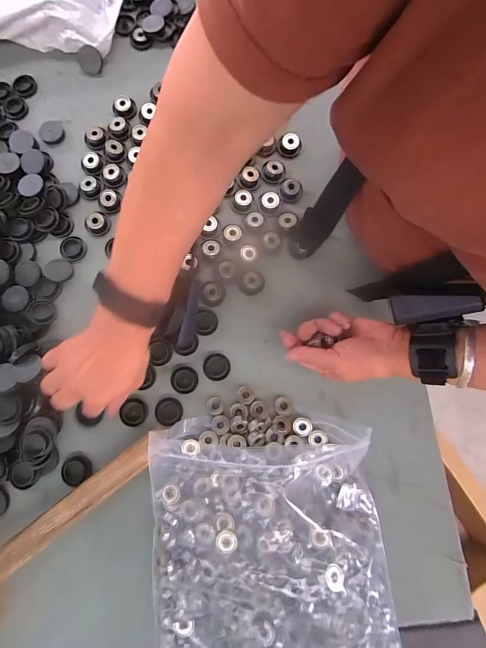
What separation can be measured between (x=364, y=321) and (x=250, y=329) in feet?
0.418

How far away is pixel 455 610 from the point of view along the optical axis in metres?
0.375

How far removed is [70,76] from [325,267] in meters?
0.452

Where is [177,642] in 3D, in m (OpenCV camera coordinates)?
(-0.067, 0.311, 0.312)

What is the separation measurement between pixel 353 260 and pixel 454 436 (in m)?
0.978

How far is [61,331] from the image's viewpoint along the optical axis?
364 mm

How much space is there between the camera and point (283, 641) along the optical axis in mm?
307

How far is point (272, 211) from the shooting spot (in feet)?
1.356

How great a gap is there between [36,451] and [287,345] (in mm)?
297

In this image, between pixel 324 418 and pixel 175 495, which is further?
pixel 324 418

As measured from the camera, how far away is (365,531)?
1.122 ft

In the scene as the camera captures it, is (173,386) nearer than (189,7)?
Yes

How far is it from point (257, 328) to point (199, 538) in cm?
23.2

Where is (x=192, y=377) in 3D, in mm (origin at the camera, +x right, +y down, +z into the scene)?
(-64, 62, 376)

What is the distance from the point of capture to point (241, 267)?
0.397m

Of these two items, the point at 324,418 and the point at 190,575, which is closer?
the point at 190,575

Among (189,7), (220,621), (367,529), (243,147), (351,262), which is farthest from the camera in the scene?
(189,7)

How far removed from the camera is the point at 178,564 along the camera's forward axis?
310 mm

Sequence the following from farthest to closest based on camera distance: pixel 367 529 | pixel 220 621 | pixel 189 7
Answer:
pixel 189 7
pixel 367 529
pixel 220 621

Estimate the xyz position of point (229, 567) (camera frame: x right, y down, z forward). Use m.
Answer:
(-0.016, 0.235, 0.313)

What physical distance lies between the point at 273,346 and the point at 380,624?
0.281 metres

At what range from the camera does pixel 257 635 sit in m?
0.299

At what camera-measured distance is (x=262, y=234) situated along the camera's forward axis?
1.326ft
